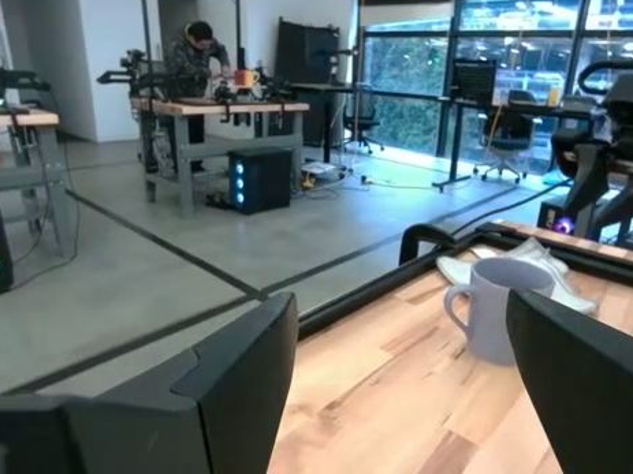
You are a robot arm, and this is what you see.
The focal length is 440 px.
The lateral correction needed for the mug at pixel x=502, y=271 is to the right.
Counting only the direction the gripper points, the mug at pixel x=502, y=271 is ahead of the jaw tips by 14.9 in.
